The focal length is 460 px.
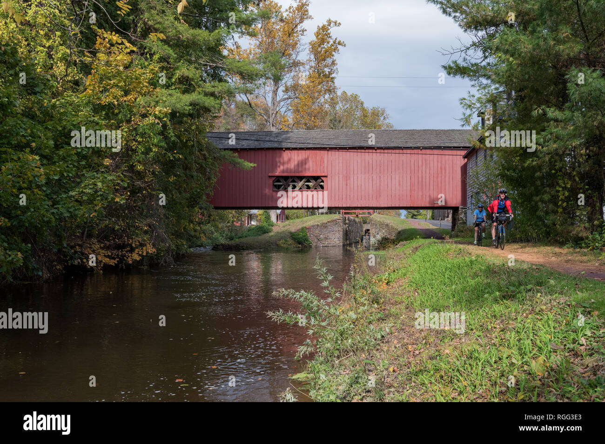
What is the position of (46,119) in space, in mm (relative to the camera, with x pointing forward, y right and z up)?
(10555, -5931, 2385)

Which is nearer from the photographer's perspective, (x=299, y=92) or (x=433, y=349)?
(x=433, y=349)

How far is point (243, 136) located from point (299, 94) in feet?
37.0

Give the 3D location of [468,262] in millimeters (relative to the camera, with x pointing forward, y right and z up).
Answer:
(9398, 3426, -836)

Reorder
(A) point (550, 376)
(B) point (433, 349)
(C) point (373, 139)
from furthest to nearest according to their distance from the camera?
(C) point (373, 139)
(B) point (433, 349)
(A) point (550, 376)

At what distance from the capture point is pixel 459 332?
17.6 ft

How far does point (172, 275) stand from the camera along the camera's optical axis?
1570 centimetres

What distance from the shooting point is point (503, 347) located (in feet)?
15.3

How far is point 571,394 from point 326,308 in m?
3.15

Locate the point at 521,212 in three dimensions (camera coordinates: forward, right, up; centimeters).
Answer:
(1495, 721, 32)

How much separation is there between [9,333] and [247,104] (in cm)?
2703

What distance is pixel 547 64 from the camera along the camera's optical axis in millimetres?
12148

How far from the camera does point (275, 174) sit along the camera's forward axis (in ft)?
81.0

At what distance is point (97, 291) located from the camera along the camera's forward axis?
12.0 metres

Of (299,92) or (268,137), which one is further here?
(299,92)

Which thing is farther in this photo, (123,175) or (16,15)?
(123,175)

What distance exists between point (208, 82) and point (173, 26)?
9.32ft

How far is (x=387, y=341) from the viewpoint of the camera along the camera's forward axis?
19.6 ft

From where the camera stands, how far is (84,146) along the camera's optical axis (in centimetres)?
1174

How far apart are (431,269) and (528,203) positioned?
7.03 meters

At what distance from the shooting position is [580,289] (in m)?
6.01

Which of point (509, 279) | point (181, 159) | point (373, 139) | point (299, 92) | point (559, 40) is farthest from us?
point (299, 92)

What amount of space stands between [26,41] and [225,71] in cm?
854
